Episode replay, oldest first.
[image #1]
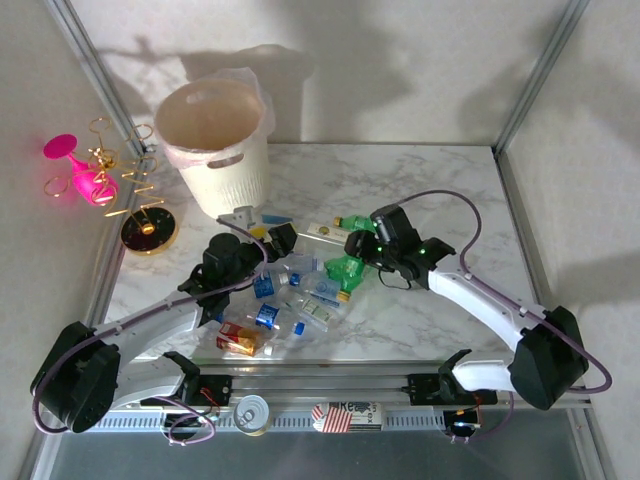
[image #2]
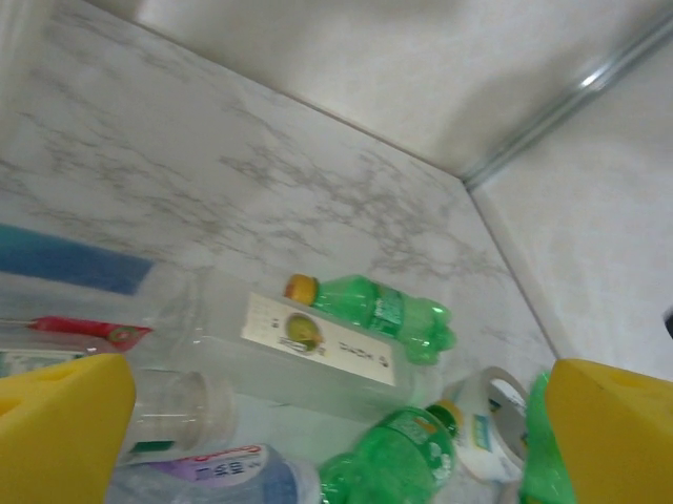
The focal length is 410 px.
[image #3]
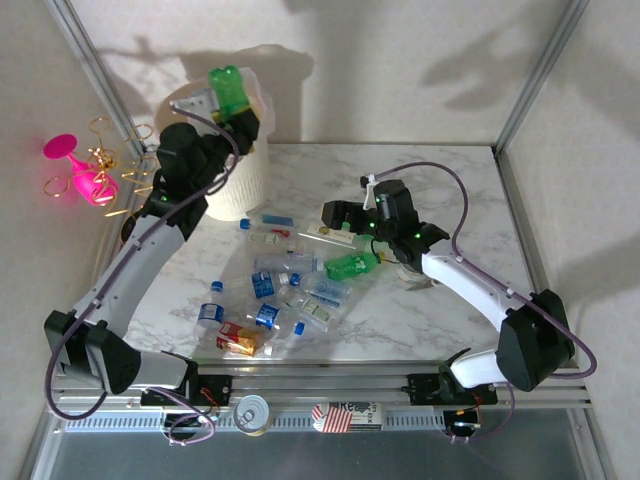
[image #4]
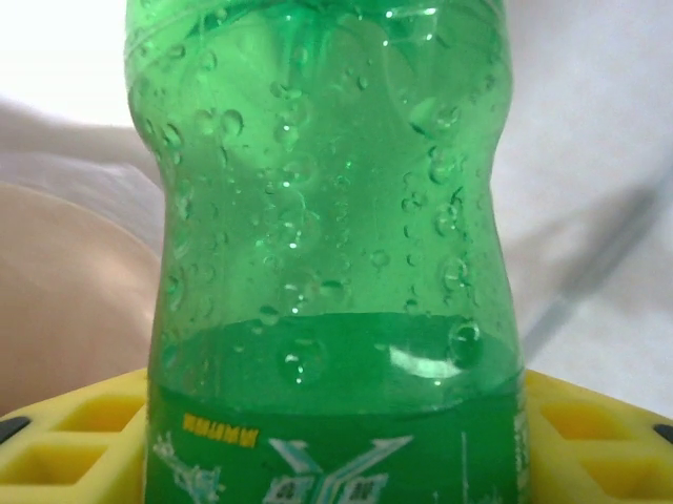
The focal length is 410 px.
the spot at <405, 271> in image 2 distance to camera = 0.507 meters.
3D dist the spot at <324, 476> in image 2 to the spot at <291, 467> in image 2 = 0.027 meters.
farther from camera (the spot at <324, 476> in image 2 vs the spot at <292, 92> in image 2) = The spot at <292, 92> in image 2.
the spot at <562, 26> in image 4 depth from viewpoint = 0.441 meters.
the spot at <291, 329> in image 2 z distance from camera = 0.263 meters.
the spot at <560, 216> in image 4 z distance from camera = 0.648 meters.
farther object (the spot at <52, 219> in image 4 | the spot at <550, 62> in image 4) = The spot at <550, 62> in image 4.
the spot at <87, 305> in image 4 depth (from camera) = 0.328 meters.
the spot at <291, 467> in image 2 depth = 0.230 meters.
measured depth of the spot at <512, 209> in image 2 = 0.808 meters.
